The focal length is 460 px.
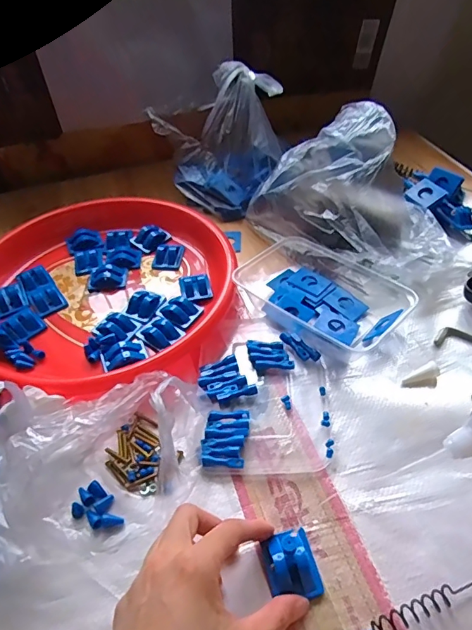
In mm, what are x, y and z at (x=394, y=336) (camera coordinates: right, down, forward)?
(162, 22, 467)

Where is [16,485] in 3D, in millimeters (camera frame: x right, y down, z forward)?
(-160, 124, 333)

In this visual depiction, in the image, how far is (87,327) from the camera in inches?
19.53

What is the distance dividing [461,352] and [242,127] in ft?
1.237

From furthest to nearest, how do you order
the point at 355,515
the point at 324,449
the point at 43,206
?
the point at 43,206 > the point at 324,449 > the point at 355,515

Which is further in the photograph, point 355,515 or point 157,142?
point 157,142

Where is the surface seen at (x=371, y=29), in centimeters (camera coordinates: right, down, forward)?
(20.5, -43.2, 69.3)

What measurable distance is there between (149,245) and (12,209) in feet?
0.826

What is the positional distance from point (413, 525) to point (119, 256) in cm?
41.6

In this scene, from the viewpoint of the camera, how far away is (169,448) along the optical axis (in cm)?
34.4

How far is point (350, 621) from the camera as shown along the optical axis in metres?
0.298

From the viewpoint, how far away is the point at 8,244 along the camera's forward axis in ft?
1.803

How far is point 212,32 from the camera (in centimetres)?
67.4

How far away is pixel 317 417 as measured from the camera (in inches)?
15.70

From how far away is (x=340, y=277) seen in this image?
0.517 meters

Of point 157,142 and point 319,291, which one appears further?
point 157,142

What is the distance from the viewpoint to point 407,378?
42.3 cm

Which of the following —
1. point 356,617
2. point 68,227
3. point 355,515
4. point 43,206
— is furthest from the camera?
point 43,206

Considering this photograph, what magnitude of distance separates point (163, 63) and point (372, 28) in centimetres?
32.1

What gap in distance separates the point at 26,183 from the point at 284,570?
672mm

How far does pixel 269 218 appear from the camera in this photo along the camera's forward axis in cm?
58.2

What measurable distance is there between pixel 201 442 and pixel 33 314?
9.93 inches

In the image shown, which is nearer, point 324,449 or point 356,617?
point 356,617
